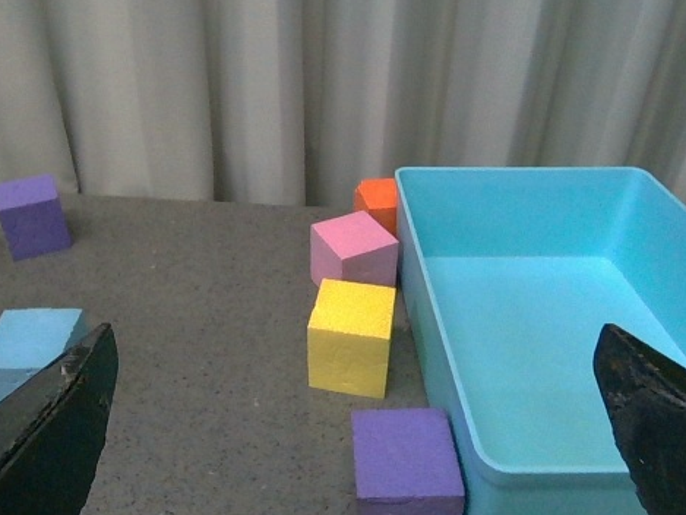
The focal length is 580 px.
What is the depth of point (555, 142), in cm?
70.4
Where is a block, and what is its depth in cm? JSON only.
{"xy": [407, 476], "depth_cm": 32.0}
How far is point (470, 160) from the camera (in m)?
0.690
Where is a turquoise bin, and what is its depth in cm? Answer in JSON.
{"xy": [524, 259], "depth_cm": 60.0}
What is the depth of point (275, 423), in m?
0.427
